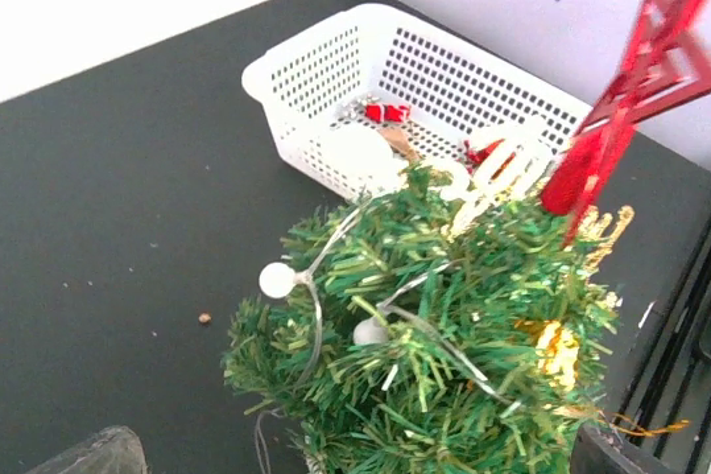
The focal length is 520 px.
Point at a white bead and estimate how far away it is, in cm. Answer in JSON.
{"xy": [278, 280], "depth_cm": 22.7}
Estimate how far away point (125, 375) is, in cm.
42.0
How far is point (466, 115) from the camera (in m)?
0.651
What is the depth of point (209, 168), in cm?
57.2
